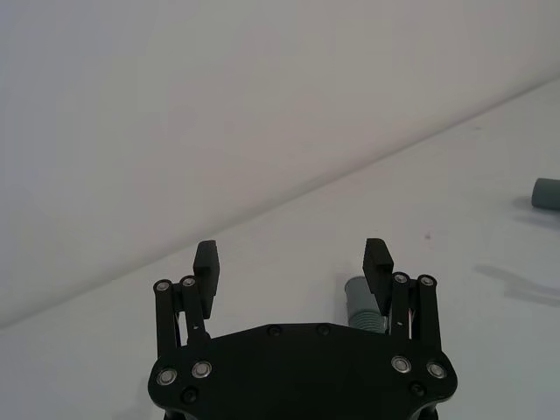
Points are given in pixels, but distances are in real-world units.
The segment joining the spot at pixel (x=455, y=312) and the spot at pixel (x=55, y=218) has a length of 33.1 centimetres.
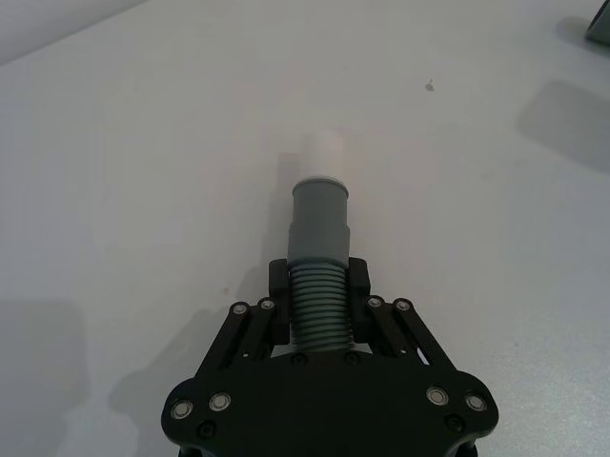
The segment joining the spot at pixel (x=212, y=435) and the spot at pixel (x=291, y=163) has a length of 16.1 centimetres.
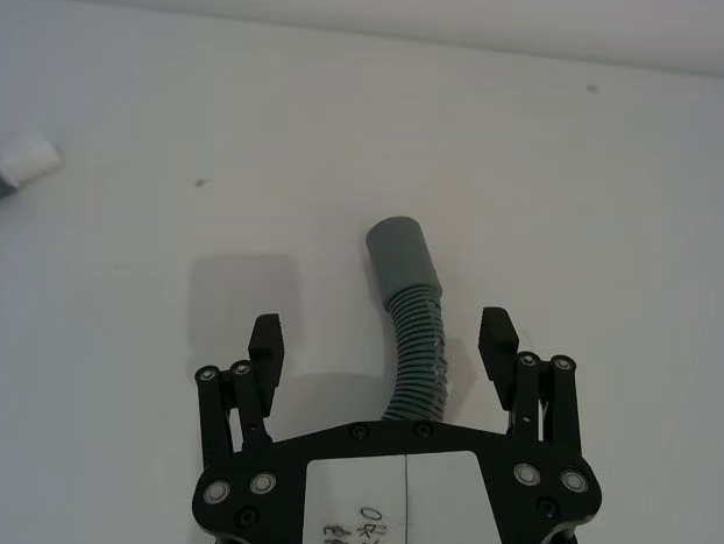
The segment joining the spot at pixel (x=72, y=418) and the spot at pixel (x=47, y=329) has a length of 4.2 centimetres.
